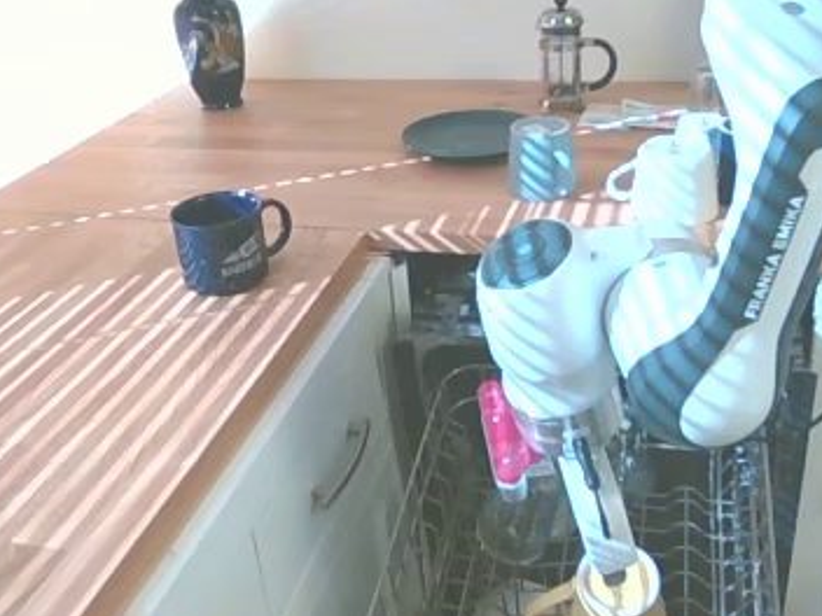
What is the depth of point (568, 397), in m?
0.680
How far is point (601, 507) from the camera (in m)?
0.664
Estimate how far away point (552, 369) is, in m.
0.658
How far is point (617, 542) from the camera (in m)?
0.689
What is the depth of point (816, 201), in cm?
53.5
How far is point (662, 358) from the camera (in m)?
0.585
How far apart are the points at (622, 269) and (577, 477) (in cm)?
16.7
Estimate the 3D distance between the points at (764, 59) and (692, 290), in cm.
16.7
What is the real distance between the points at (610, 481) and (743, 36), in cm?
34.2
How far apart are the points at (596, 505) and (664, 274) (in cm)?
17.5
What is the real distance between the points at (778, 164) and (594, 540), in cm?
32.6
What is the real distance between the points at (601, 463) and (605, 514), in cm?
3.9
